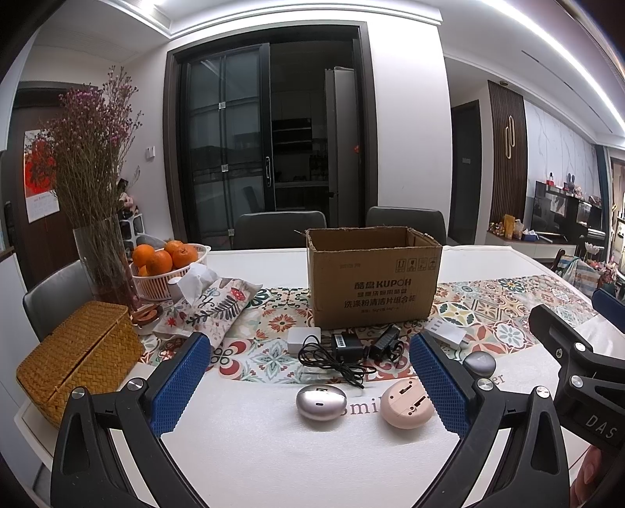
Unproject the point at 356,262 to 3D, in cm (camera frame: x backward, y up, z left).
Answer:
(-36.8, 0.6, -7.3)

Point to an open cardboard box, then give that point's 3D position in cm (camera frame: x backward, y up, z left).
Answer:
(373, 278), at (-38.1, -2.0, -10.3)

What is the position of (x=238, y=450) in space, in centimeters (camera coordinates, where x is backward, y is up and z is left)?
(-21.1, -21.6, 8.3)

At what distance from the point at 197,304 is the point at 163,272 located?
188mm

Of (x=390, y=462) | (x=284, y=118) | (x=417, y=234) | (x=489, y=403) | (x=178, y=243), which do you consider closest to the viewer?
(x=489, y=403)

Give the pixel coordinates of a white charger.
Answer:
(304,339)

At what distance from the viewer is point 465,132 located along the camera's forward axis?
2.502 metres

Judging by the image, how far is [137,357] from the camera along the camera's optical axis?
0.327 m

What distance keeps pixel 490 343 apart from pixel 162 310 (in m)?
0.674

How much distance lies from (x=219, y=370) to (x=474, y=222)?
3.422 meters

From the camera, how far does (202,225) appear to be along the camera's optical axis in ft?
5.870

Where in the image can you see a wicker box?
(78, 356)

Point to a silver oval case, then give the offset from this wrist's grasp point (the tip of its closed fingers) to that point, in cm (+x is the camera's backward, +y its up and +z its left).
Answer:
(321, 401), offset (-12.4, -12.7, -1.4)

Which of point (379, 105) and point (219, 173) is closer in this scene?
point (379, 105)

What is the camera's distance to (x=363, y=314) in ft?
1.341

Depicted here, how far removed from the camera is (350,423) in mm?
248

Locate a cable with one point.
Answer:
(346, 350)

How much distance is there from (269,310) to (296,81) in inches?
128.96

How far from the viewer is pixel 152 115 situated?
4.292 ft

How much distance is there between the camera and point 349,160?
5.480 feet

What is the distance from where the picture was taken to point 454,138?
2.820 meters

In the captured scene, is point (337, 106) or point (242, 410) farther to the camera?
point (337, 106)
